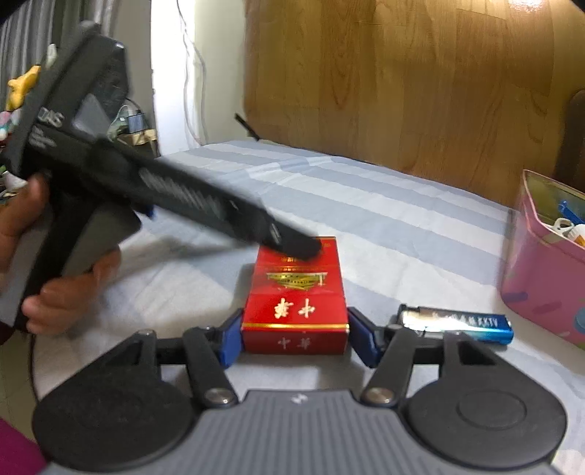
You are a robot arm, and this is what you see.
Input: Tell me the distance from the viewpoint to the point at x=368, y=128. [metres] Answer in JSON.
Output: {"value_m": 0.473}
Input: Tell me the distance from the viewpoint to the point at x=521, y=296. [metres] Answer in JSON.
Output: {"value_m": 0.158}
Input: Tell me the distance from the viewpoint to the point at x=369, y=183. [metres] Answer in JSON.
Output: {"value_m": 0.388}
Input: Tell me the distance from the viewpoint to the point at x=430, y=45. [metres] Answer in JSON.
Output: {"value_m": 0.322}
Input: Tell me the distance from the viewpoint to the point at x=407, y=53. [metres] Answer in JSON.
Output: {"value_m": 0.351}
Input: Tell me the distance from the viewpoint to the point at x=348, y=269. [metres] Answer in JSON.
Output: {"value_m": 0.210}
